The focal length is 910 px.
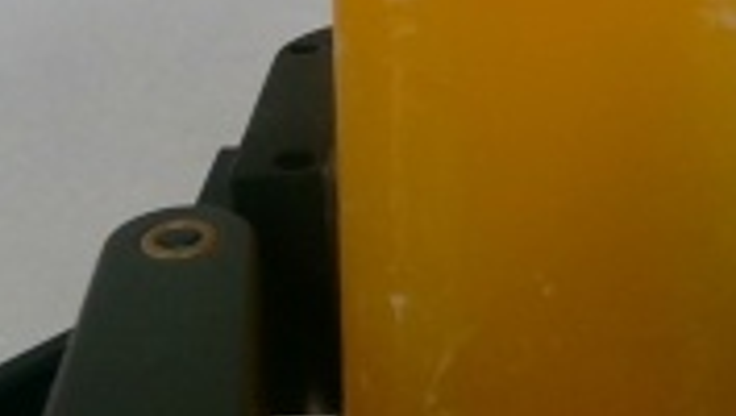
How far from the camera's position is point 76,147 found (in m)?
0.187

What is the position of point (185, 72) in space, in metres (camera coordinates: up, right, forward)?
(0.028, -0.037, 0.187)

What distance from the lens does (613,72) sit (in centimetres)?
7.1

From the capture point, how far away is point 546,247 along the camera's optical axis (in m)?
0.072

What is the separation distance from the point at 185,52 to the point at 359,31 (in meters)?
0.120

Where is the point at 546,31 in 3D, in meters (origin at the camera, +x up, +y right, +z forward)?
(0.014, 0.014, 0.071)

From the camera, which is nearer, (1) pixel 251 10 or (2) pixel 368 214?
(2) pixel 368 214

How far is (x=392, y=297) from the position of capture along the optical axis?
7.5 cm

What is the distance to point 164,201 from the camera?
0.184 m

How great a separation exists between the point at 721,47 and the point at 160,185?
134 mm

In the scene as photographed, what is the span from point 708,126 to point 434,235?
0.079ft

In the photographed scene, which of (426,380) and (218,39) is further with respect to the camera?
(218,39)

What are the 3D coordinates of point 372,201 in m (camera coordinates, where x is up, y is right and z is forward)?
(0.001, 0.000, 0.075)

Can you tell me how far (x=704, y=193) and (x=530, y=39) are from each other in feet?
0.062

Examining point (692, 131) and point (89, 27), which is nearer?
point (692, 131)

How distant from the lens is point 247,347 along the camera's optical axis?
0.218ft

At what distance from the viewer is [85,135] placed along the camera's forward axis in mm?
187

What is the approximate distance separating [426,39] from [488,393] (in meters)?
0.029

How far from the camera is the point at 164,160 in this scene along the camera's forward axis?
185mm

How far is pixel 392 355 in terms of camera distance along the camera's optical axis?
2.95 inches

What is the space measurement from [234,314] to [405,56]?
0.024 meters
